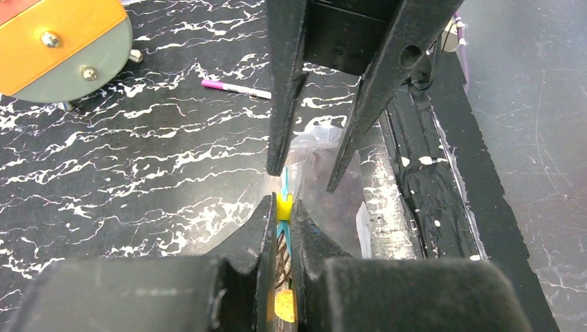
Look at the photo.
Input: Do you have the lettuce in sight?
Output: no
